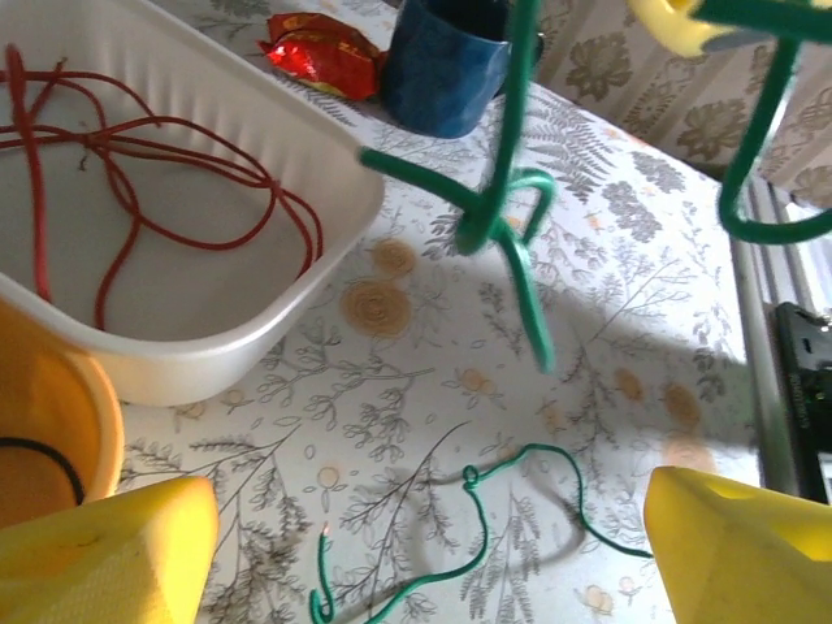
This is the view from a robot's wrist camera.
1. If the gripper were to line up with the red wrapper near <323, 52>, would it shift left or right?
left
2. Which way should you move, and how far in each direction, so you point directly at the blue cup near <449, 72> in centimeters?
right: 1.6, up: 6.9
3. Forward distance along the gripper's pointing direction, fingertips to the red wrapper near <323, 52> in centimeters? Digits only.
33.0
